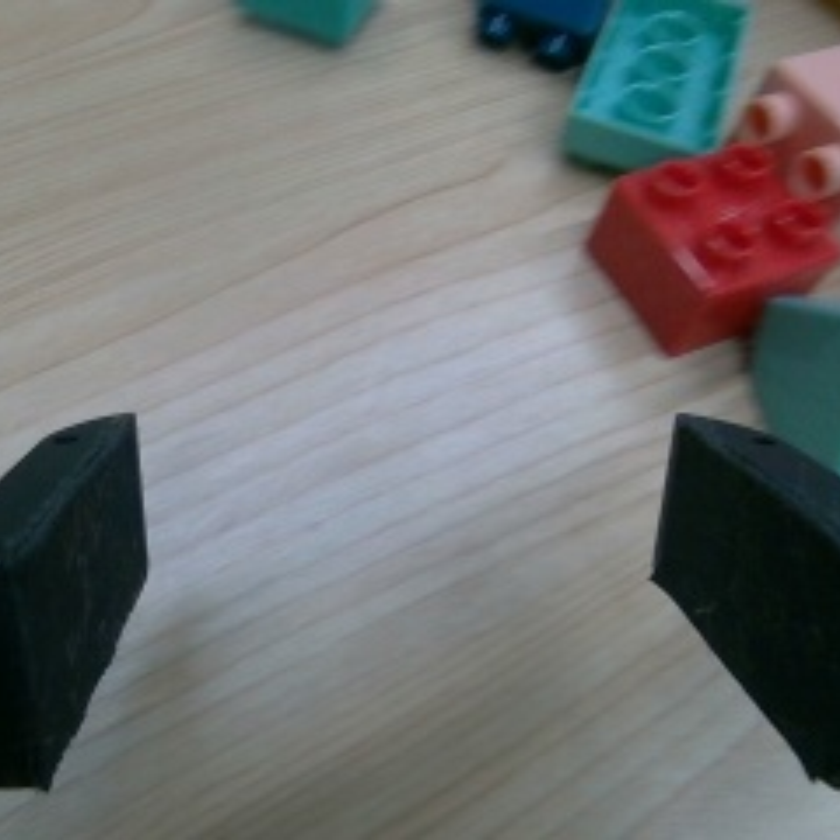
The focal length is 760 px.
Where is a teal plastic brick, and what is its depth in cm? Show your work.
Pixel: (645, 117)
Endpoints: (589, 66), (729, 97)
Apparent size = sqrt((729 - 589)^2 + (97 - 66)^2) = 143 px
Real size ≈ 3.2 cm
Distance from the camera = focal length * real size / apparent size = 760 * 3.2 / 143 = 17.0 cm
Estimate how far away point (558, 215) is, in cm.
16.6
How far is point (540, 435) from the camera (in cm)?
13.6
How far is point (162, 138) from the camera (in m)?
0.170
